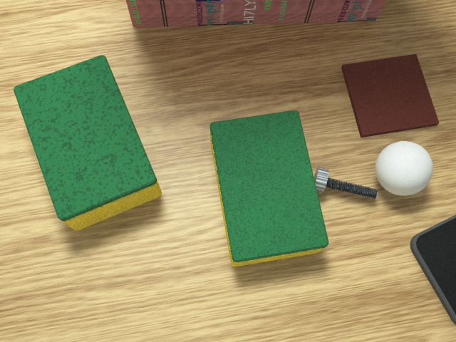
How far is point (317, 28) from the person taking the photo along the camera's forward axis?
0.42 metres

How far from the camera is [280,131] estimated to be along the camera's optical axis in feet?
1.17

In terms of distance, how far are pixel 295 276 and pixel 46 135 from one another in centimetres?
20.0

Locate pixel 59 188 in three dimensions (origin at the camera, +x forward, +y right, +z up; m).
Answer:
(0.329, -0.112, -0.012)

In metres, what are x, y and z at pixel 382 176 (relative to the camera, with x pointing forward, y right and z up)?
(0.354, 0.110, -0.004)

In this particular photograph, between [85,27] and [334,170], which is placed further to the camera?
[85,27]

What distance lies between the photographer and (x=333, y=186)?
365mm

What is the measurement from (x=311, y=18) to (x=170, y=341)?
0.913 feet

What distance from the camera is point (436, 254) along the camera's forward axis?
0.35 meters

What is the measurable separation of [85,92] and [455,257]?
289 mm

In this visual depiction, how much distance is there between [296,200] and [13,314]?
21.0 centimetres

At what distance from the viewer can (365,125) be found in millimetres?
387

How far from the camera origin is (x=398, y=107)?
39.2 cm

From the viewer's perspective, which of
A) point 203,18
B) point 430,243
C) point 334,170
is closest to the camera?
point 430,243

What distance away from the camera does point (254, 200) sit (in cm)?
33.9

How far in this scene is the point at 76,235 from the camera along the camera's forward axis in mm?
360

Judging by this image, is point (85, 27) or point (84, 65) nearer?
point (84, 65)
